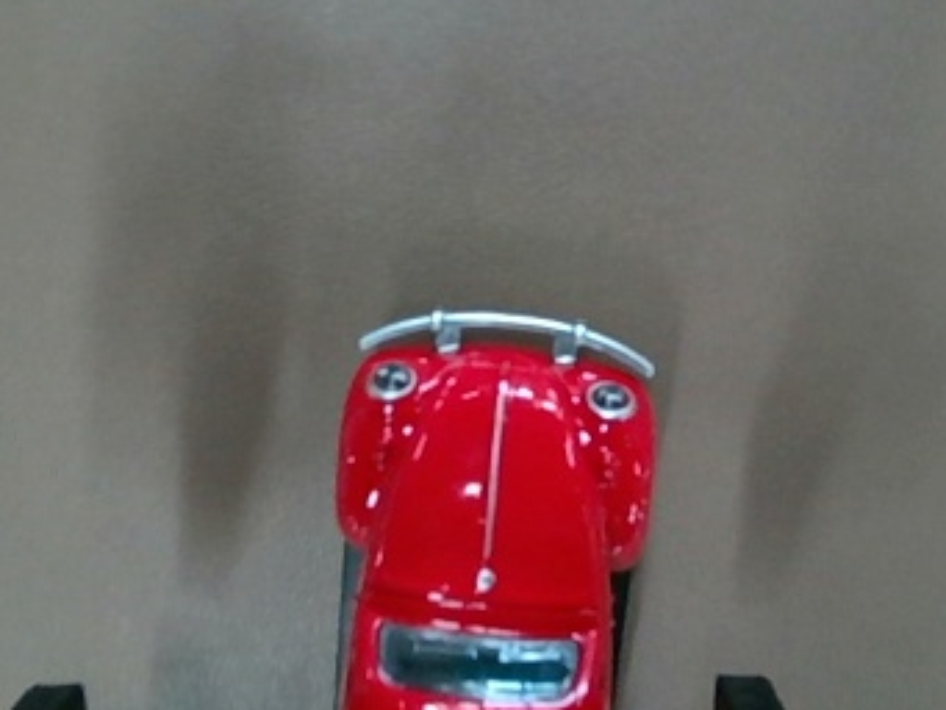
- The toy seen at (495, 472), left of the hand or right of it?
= right
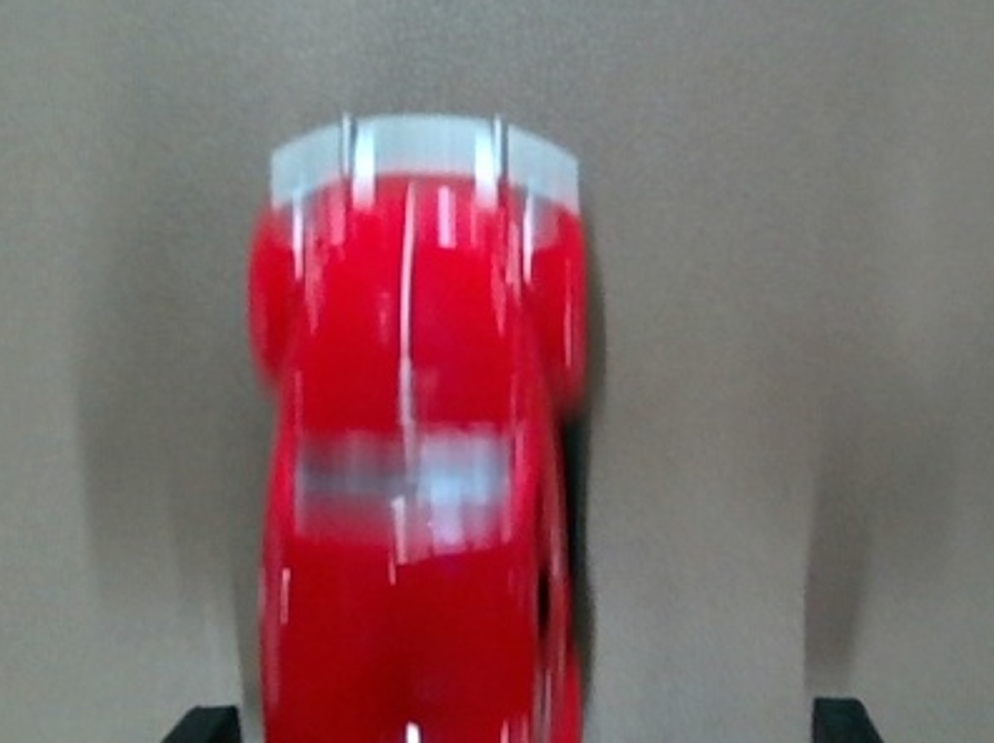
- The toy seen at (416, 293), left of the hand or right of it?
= left
